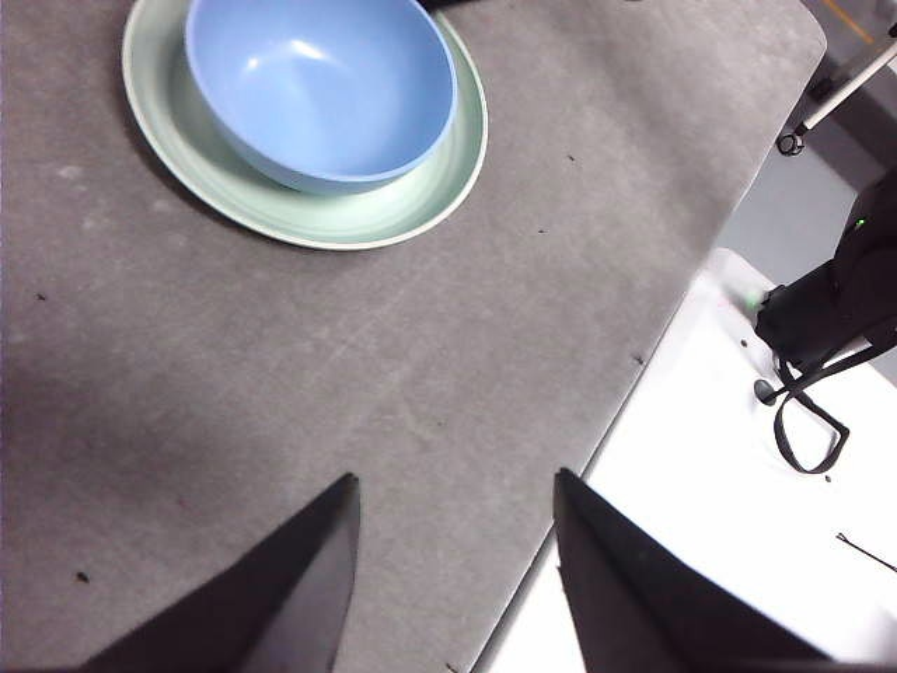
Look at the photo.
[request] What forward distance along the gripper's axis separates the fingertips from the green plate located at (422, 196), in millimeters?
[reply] 291 millimeters more.
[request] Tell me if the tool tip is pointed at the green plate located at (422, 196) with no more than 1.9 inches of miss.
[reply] yes
